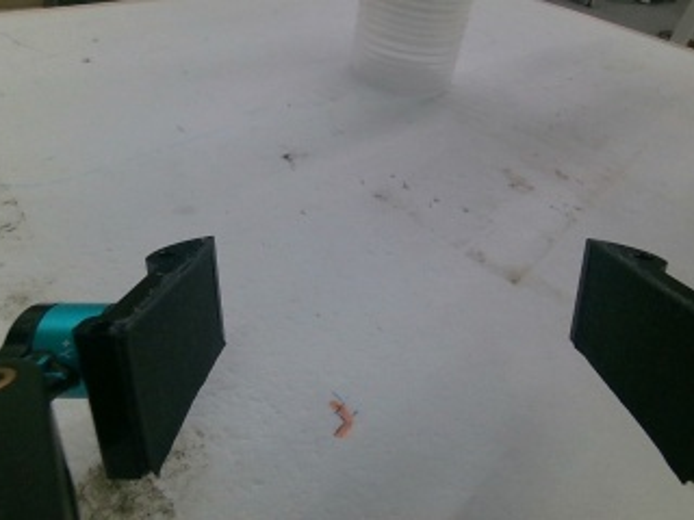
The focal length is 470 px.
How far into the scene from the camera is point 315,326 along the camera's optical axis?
15.7cm

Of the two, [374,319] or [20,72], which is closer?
[374,319]

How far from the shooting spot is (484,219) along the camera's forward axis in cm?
21.5

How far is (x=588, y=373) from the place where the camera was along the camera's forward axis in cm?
15.6

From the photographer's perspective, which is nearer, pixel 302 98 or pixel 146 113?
pixel 146 113

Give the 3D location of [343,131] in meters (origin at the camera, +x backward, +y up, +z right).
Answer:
(-0.262, 0.072, -0.002)

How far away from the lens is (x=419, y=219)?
0.685ft

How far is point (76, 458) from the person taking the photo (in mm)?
109

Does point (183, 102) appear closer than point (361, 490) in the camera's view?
No

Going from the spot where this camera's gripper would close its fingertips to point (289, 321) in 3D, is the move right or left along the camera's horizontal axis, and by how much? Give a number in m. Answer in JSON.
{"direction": "left", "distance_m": 0.031}

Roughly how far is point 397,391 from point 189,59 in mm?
267

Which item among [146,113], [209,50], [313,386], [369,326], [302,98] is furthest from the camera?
[209,50]

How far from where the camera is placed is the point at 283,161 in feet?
0.754

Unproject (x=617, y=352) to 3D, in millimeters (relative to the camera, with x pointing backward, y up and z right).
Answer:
(-87, -17, 51)

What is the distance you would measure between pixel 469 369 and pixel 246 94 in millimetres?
211

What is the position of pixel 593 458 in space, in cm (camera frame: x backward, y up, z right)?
(-13.4, -5.7, 7.1)

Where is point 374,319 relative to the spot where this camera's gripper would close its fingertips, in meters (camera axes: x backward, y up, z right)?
(-0.049, -0.013, -0.002)

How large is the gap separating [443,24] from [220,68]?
0.143 metres

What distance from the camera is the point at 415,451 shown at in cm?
12.9

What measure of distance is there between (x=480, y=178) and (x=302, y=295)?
12.6 cm

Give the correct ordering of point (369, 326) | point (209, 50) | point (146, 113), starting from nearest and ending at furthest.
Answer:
point (369, 326)
point (146, 113)
point (209, 50)

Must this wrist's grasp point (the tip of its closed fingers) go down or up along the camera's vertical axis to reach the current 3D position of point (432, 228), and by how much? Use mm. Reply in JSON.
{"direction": "up", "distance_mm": 21}

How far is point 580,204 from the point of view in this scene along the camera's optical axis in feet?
0.773

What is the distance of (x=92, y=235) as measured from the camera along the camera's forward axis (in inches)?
6.93

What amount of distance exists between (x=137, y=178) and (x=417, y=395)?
0.149 metres

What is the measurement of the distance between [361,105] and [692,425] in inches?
10.05

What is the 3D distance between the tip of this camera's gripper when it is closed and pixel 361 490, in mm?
52
